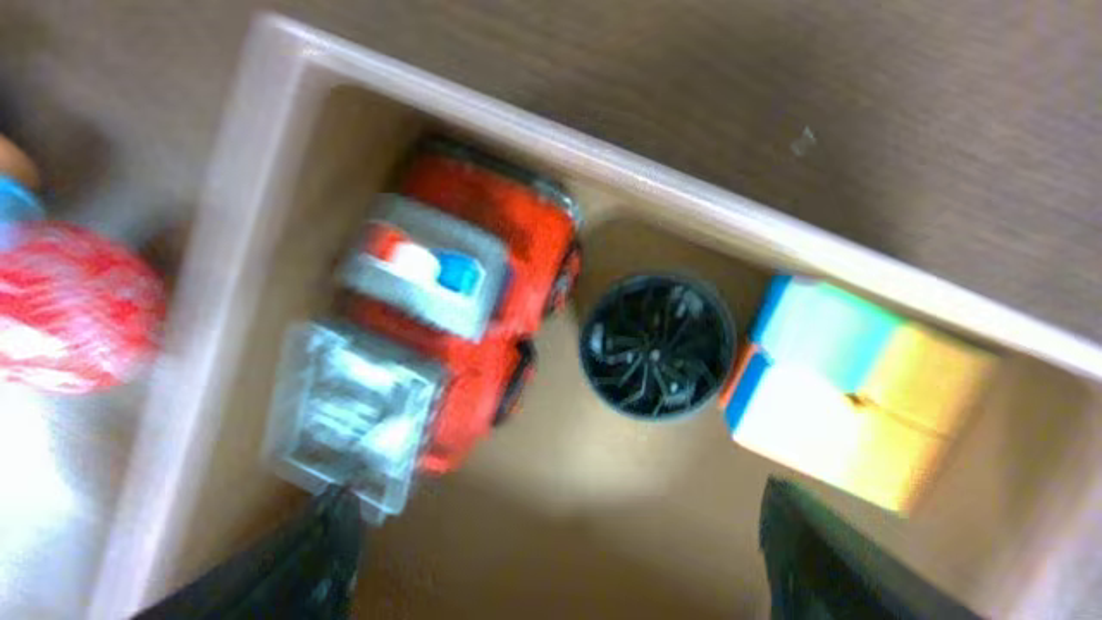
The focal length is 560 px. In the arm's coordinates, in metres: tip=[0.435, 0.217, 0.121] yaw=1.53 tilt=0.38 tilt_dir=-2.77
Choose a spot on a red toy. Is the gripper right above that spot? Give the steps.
Red toy: at (457, 179)
Spot straight below the gripper: (592, 384)
Error right in the picture: about -0.041 m
Error up in the picture: about 0.067 m
Picture right, in the arm's axes = (cos(yaw), sin(yaw)) = (cos(1.53), sin(1.53)) = (0.041, 0.999)
Picture up, in the arm's axes = (-sin(yaw), cos(yaw)) = (-0.999, 0.041)
Move = error right * picture right + error up * picture up = -0.041 * (0.041, 0.999) + 0.067 * (-0.999, 0.041) = (-0.069, -0.038) m
Goal = tip + move = (0.435, 0.217) + (-0.069, -0.038) = (0.366, 0.179) m
Length of the move = sqrt((-0.069)^2 + (-0.038)^2) = 0.079 m
Lined up (within 0.02 m)? 0.079 >= 0.02, so no
